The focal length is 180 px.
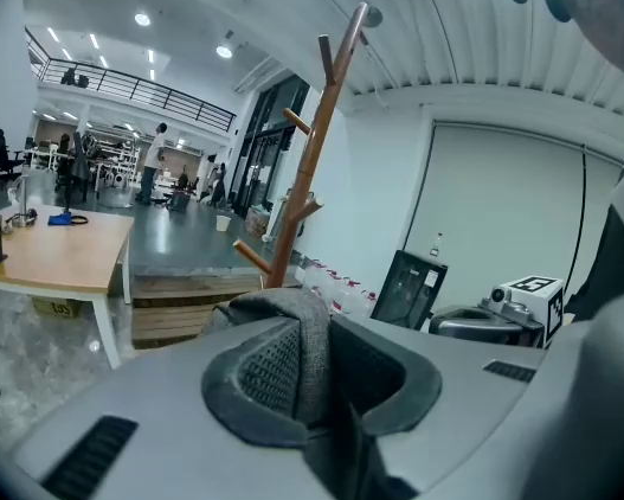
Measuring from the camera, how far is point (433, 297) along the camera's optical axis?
3.543 feet

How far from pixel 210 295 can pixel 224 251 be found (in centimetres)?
91.4

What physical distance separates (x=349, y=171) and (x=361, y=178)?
8.70 inches

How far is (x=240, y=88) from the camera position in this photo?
4.931 meters

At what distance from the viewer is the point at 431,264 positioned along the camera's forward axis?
1096 millimetres

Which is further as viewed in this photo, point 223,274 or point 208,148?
point 208,148

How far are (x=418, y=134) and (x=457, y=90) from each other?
2.205ft

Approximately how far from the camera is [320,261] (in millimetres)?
2465

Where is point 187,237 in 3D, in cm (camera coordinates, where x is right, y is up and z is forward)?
(-180.8, 14.4, 230.4)

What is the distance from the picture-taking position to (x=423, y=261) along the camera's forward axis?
113.9 cm

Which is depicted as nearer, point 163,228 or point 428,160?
point 428,160

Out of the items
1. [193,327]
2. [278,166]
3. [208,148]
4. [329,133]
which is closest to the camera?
[193,327]

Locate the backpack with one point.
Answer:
(314, 340)

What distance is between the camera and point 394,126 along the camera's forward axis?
1736 mm

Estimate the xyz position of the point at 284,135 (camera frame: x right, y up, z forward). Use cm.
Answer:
(-65.2, 265.7, 364.2)

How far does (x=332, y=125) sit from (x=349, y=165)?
0.866 meters

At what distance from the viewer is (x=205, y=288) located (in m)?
1.557

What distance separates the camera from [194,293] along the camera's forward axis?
4.702 ft
